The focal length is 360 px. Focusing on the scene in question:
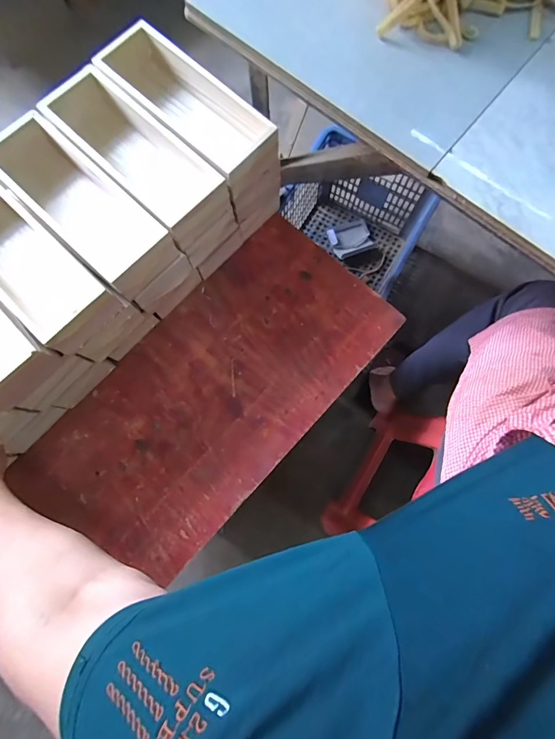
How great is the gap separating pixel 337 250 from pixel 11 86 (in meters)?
1.337

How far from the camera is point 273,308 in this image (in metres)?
0.646

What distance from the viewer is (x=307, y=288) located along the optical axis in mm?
654

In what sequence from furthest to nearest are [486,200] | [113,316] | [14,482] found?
[14,482] > [113,316] > [486,200]

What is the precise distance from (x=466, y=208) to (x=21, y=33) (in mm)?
1723

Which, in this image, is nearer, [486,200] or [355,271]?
[486,200]

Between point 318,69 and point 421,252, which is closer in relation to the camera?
point 318,69

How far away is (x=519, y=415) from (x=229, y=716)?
40.3cm

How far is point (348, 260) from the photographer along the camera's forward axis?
1.122 meters

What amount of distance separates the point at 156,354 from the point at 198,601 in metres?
0.493

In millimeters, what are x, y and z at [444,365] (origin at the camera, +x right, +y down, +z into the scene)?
(345, -9, 743)

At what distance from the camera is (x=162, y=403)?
613 millimetres

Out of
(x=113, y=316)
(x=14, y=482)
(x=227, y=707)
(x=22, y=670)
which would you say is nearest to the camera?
(x=227, y=707)

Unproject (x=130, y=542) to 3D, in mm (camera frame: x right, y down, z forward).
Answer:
(-231, 273, 566)

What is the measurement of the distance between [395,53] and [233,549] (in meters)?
1.019

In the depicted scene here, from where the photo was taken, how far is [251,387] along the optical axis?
61.8 cm

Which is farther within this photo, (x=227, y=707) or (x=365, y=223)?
(x=365, y=223)

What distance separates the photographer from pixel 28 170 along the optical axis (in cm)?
52.8

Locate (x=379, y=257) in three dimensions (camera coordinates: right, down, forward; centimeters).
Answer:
(32.2, -35.5, 113.5)

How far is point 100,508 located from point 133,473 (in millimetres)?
70

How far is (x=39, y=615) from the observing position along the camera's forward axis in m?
0.224

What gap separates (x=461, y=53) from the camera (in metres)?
0.453

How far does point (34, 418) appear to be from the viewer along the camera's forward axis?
537mm
